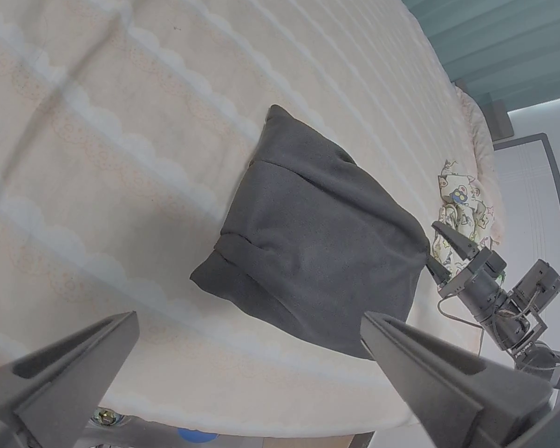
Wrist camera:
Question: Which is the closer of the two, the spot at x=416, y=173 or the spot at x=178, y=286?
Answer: The spot at x=178, y=286 is closer to the camera.

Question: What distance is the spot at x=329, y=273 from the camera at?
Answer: Close to 0.209 m.

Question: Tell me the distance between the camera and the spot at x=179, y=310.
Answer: I'd estimate 0.149 m.

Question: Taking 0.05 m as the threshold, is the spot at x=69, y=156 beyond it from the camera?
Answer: yep

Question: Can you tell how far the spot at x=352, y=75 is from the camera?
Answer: 0.322 m or so.

